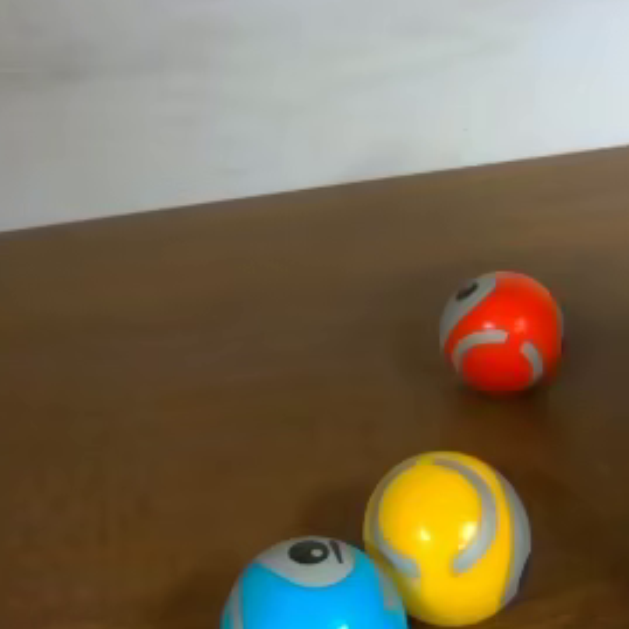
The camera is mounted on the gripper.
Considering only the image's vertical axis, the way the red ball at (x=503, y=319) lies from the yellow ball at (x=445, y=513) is up.
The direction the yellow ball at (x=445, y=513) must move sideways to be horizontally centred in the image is left.
